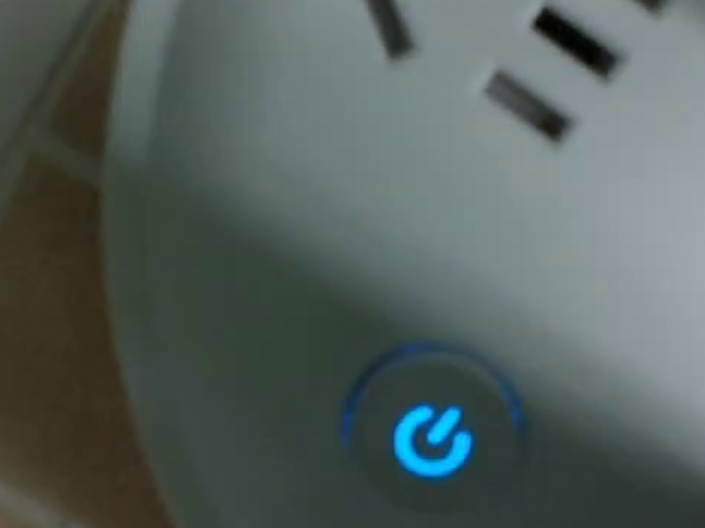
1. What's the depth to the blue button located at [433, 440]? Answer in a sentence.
The z-distance from the camera to the blue button located at [433, 440] is 12.0cm.
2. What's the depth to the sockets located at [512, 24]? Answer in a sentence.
The z-distance from the camera to the sockets located at [512, 24] is 11.1cm.
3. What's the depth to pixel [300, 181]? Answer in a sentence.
The z-distance from the camera to pixel [300, 181] is 11.6cm.
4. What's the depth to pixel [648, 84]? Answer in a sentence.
The z-distance from the camera to pixel [648, 84] is 11.2cm.
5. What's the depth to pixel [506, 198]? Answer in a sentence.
The z-distance from the camera to pixel [506, 198] is 11.5cm.
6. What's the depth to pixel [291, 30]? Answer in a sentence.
The z-distance from the camera to pixel [291, 30] is 11.3cm.
